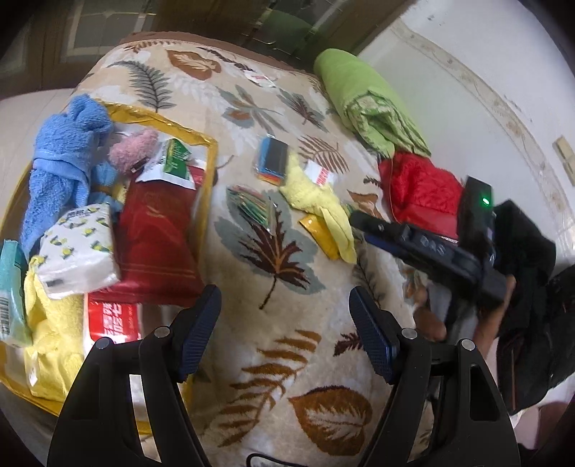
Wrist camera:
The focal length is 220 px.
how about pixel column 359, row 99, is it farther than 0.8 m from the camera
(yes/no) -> no
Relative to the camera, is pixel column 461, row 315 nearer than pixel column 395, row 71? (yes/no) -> yes
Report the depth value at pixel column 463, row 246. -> 0.146 m
